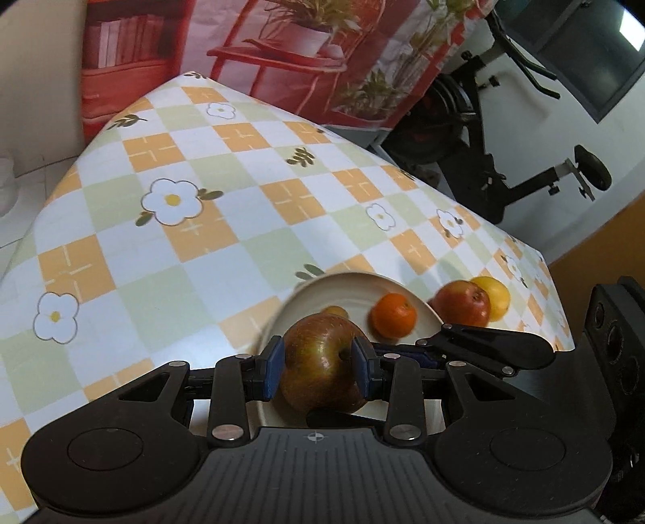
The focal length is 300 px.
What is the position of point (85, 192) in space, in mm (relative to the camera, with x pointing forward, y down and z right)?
(203, -71, -205)

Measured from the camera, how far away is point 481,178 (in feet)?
3.600

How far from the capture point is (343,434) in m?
0.061

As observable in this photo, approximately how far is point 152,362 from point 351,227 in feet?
0.784

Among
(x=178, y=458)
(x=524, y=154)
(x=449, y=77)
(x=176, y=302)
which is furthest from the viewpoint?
(x=524, y=154)

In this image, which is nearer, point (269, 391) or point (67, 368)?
point (269, 391)

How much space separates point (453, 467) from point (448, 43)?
132.1cm

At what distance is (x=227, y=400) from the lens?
76 millimetres

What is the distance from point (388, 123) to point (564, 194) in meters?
0.947

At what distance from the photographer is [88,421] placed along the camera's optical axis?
53 mm

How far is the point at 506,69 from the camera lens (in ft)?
3.384

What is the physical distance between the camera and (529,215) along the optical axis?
4.091ft

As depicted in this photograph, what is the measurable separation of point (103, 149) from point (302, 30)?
61.6 cm

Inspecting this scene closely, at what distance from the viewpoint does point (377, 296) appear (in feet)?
0.874

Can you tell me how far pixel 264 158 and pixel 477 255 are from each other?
0.353 meters

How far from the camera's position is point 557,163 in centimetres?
103.3

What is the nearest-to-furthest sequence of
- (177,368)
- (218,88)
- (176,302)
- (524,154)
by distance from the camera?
(177,368) < (176,302) < (218,88) < (524,154)

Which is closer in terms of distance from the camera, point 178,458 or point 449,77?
point 178,458

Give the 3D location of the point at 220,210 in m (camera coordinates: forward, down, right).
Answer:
(0.260, -0.057, -0.087)

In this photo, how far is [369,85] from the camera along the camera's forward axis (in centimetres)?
91.1

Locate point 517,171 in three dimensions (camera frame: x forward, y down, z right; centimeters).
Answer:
(120.7, -51.0, 100.9)

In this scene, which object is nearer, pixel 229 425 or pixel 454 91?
pixel 229 425

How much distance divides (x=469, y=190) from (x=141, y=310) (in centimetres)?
138.9
